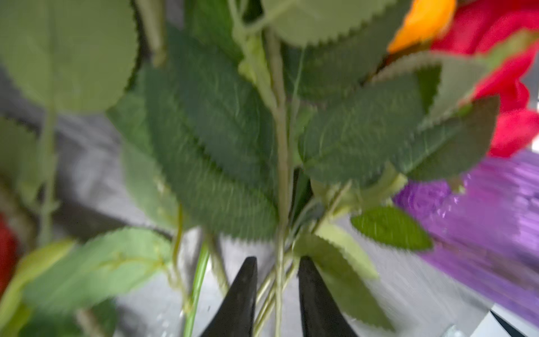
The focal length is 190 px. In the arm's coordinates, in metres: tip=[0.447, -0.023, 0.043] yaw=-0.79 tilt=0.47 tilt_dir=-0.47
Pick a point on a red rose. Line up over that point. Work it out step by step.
Red rose: pixel (487, 20)
Spot straight below the gripper: (257, 237)
Gap right in the image ≈ 0.082 m
Gap up in the image ≈ 0.104 m
Image right, in the arm's axes = (cos(yaw), sin(yaw)) = (cos(-0.79), sin(-0.79)) = (0.704, -0.710)
Image up, in the arm's axes = (-sin(yaw), cos(yaw)) = (0.710, 0.704)
Move = gap right * image right + gap up * image up = 0.082 * (0.704, -0.710) + 0.104 * (0.710, 0.704) = (0.132, 0.015) m
Goal = tip + move = (0.447, -0.023) + (0.132, 0.015) = (0.579, -0.008) m
Distance to move = sqrt(0.132^2 + 0.015^2) = 0.133 m
Lined up before the move (within 0.02 m)? 0.133 >= 0.02, so no
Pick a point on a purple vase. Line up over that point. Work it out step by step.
Purple vase: pixel (481, 225)
Spot straight below the gripper: (257, 237)
Gap right in the image ≈ 0.131 m
Gap up in the image ≈ 0.003 m
Image right, in the arm's axes = (cos(yaw), sin(yaw)) = (cos(-0.79), sin(-0.79)) = (0.704, -0.710)
Image up, in the arm's axes = (-sin(yaw), cos(yaw)) = (0.710, 0.704)
Move = gap right * image right + gap up * image up = 0.131 * (0.704, -0.710) + 0.003 * (0.710, 0.704) = (0.094, -0.091) m
Goal = tip + move = (0.447, -0.023) + (0.094, -0.091) = (0.541, -0.114) m
Distance to move = sqrt(0.094^2 + (-0.091)^2) = 0.131 m
Lined up before the move (within 0.02 m)? 0.131 >= 0.02, so no
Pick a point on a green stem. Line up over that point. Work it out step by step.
Green stem: pixel (205, 250)
Spot straight below the gripper: (257, 237)
Gap right in the image ≈ -0.031 m
Gap up in the image ≈ 0.004 m
Image right, in the arm's axes = (cos(yaw), sin(yaw)) = (cos(-0.79), sin(-0.79)) = (0.704, -0.710)
Image up, in the arm's axes = (-sin(yaw), cos(yaw)) = (0.710, 0.704)
Move = gap right * image right + gap up * image up = -0.031 * (0.704, -0.710) + 0.004 * (0.710, 0.704) = (-0.019, 0.025) m
Goal = tip + move = (0.447, -0.023) + (-0.019, 0.025) = (0.428, 0.002) m
Distance to move = sqrt((-0.019)^2 + 0.025^2) = 0.031 m
Lined up before the move (within 0.02 m)? 0.031 >= 0.02, so no
